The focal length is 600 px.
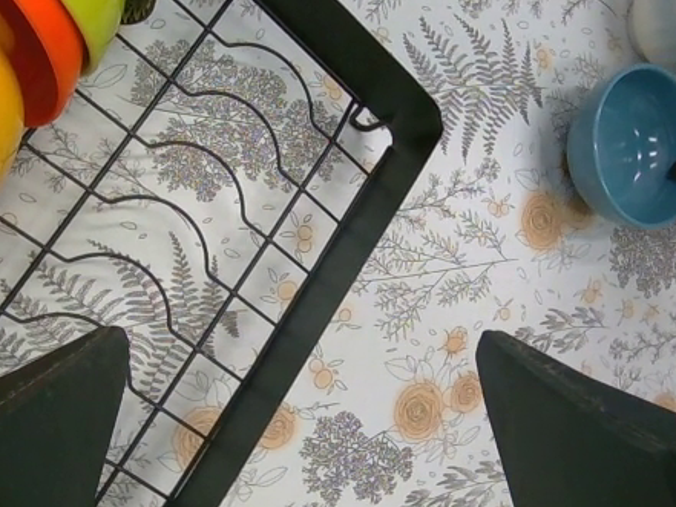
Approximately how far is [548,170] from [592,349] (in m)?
0.148

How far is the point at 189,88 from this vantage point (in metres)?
0.335

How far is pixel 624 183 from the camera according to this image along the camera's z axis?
485mm

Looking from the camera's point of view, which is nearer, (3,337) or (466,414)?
(3,337)

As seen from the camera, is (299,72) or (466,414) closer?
(299,72)

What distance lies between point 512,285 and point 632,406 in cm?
35.9

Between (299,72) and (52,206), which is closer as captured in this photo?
(52,206)

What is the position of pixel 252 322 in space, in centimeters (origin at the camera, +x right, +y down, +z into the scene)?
(-5.1, 4.1, 35.2)

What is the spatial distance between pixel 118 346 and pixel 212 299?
7.82 inches

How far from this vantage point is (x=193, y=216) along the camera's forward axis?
0.336 meters

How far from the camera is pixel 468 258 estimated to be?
427mm

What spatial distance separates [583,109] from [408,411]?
25.2 cm

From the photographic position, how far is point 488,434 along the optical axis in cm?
43.6

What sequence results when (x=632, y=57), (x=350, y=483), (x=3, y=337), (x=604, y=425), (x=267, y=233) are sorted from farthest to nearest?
(x=632, y=57)
(x=350, y=483)
(x=267, y=233)
(x=3, y=337)
(x=604, y=425)

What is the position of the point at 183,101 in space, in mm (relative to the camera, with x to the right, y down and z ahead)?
(-86, -84, 333)

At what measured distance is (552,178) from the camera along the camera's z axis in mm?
465

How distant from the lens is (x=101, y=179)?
31.3 cm

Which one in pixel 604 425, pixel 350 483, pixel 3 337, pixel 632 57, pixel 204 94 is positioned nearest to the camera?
pixel 604 425

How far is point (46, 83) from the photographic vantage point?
23.6 centimetres

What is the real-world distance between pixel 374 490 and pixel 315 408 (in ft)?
0.242

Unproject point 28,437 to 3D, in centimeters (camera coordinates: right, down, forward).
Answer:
(-5.1, 3.0, 9.5)

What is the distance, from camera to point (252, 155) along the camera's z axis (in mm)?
352

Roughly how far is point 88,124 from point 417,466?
0.977 ft
